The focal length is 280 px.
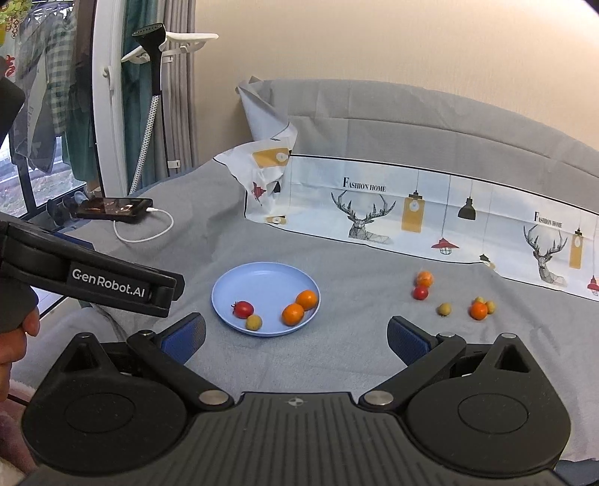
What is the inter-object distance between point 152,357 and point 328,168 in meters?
0.794

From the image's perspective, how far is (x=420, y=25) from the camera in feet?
2.074

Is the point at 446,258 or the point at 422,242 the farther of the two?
the point at 422,242

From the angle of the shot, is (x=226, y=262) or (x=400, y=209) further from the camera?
(x=400, y=209)

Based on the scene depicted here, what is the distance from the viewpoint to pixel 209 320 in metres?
0.459

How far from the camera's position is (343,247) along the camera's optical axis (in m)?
0.694

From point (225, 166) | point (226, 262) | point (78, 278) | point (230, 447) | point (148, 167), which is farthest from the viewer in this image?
point (148, 167)

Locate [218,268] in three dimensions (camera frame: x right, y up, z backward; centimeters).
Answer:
(-17.1, -3.9, -59.1)

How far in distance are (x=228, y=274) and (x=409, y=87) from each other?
27.71 inches

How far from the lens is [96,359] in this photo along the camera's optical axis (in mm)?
63

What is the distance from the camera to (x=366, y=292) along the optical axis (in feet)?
1.806

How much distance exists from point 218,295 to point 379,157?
57.3 centimetres

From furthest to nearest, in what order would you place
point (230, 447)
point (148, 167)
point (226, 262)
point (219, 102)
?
point (219, 102), point (148, 167), point (226, 262), point (230, 447)

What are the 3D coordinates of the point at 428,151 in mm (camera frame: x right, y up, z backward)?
(369, 279, -692)

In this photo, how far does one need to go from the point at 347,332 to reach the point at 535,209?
69.0 centimetres

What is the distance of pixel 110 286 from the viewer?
0.370 feet

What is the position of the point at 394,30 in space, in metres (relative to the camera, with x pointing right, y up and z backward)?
(0.323, 0.734, -0.676)

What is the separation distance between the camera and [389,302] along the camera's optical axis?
0.526 meters

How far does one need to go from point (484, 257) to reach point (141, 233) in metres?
0.835

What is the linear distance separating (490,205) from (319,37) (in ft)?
2.611

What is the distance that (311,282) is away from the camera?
1.761 feet

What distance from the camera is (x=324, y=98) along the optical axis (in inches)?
29.58

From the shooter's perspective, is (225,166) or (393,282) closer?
(393,282)
